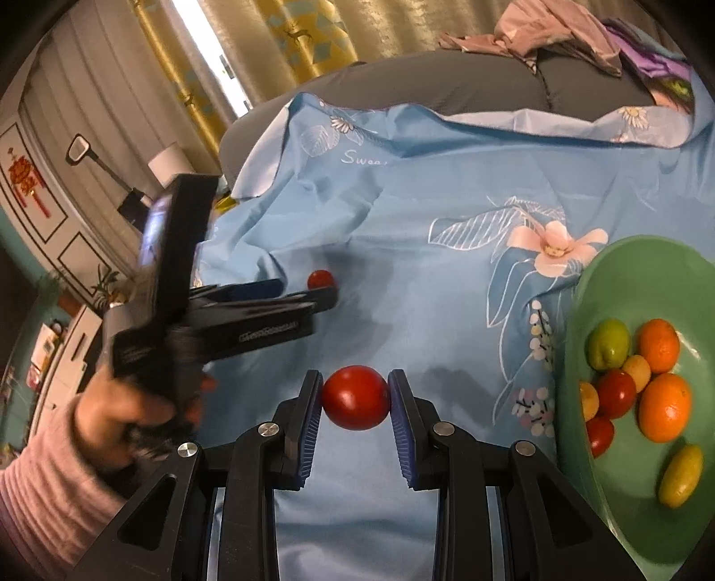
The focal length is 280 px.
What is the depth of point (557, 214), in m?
0.221
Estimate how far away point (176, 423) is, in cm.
14.1
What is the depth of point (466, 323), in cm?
20.7
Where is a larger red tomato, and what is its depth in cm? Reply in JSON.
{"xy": [356, 394], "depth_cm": 10.4}
